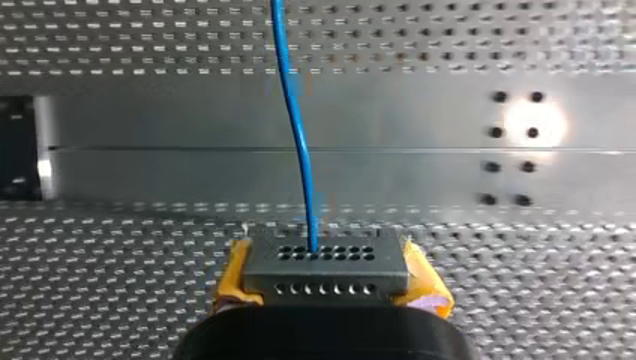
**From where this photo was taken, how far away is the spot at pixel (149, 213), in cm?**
around 43.4 centimeters

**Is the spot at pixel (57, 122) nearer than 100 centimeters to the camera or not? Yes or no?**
yes

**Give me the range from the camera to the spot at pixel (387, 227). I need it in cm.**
around 42.1 centimeters

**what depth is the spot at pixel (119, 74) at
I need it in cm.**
around 41.0 centimeters

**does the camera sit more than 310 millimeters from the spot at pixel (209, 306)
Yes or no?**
yes

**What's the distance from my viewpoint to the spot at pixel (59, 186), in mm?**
around 435 millimeters

